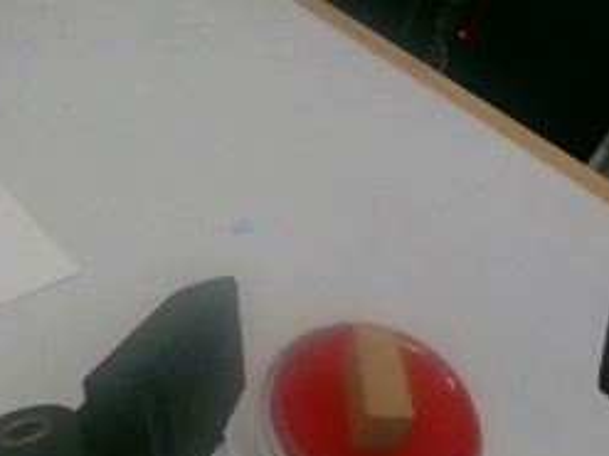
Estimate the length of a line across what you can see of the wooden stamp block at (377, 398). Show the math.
True size ≈ 4.1 cm
Opposite edges: (370, 324), (383, 452)
Size in the image = sqrt((383 - 370)^2 + (452 - 324)^2) = 129 px
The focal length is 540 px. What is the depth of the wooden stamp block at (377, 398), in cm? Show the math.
Distance = focal length * true size / size in the image = 540 * 4.1 / 129 = 17.2 cm
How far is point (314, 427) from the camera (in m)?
0.173
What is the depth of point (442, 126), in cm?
40.6
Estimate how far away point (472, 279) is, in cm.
28.3
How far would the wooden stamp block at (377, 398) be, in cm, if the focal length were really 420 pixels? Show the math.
Distance = focal length * true size / size in the image = 420 * 4.1 / 129 = 13.3 cm
